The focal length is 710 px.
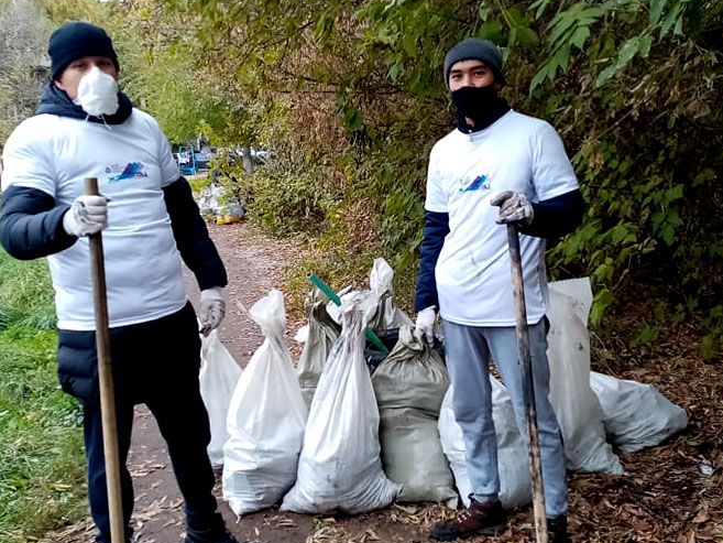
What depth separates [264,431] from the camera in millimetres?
3086

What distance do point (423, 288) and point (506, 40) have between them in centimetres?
114

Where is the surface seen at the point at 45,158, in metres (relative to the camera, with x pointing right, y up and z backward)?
(-0.98, 0.35, -2.19)

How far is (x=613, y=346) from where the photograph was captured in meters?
4.86

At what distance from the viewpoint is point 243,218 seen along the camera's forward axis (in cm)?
1388

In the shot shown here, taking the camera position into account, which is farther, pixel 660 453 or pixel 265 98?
pixel 265 98

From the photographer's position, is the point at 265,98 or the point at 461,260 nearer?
the point at 461,260

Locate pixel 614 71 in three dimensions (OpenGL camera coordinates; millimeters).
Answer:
(796, 631, -2224)

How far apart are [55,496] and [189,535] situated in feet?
3.24

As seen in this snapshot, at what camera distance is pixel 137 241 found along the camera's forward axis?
2.31 metres

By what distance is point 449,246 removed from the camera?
2.65 metres

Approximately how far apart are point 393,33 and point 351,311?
1.53 meters

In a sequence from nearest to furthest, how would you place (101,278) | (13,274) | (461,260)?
1. (101,278)
2. (461,260)
3. (13,274)

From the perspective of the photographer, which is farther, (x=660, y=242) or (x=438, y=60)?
(x=660, y=242)

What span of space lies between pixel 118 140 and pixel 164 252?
397 millimetres

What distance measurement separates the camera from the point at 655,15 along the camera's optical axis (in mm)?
2076

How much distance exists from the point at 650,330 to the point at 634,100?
2.37 meters

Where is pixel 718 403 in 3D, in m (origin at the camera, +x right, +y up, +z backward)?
(1.97, -0.73, -3.95)

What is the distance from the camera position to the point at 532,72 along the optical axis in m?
4.05

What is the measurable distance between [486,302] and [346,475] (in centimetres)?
100

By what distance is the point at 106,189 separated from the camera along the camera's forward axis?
7.39 feet

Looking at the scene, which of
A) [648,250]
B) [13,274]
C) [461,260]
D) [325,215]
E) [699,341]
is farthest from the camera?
[325,215]

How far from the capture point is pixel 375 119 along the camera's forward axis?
5.69 m
